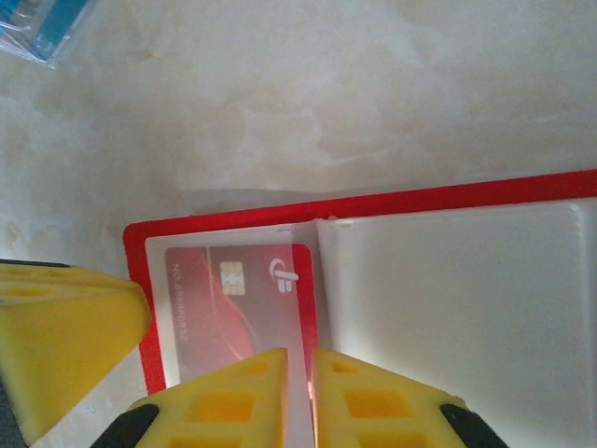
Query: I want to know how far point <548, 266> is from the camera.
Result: I'd say 8.8 cm.
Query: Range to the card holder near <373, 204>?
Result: It's 10.4 cm away.
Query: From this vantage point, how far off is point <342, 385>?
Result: Point <342, 385> sits about 7.0 cm away.
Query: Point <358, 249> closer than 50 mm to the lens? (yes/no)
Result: no
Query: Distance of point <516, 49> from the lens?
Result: 8.5 cm, roughly.
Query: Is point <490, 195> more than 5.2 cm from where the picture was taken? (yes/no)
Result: yes
